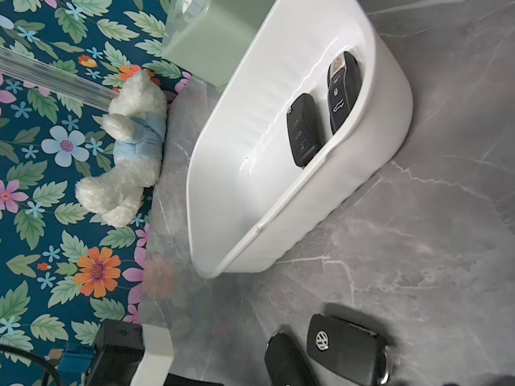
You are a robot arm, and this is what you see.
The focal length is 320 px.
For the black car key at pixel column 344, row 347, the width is 3.5 centimeters.
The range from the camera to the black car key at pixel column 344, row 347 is 21.4 centimeters.
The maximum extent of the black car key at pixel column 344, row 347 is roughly 6.3 centimeters.
